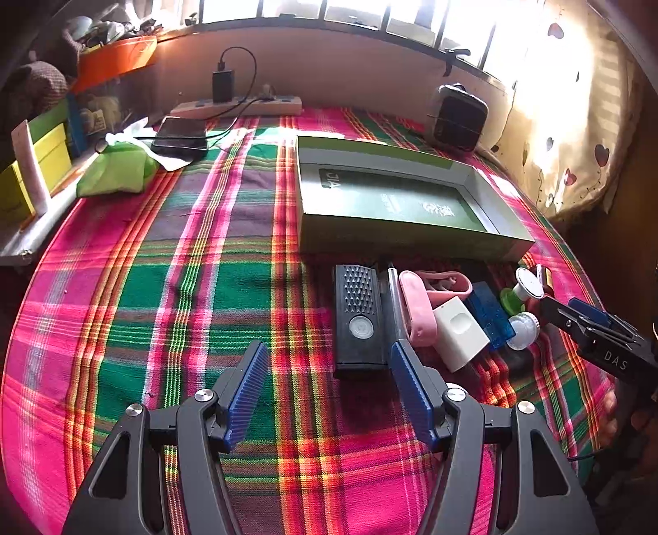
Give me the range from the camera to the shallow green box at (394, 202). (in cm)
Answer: 24
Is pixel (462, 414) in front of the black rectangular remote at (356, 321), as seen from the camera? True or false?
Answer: true
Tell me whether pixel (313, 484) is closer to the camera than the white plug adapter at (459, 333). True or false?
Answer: true
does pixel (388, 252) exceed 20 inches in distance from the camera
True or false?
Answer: false
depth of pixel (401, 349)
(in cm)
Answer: 10
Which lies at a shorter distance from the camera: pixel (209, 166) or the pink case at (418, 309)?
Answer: pink case at (418, 309)
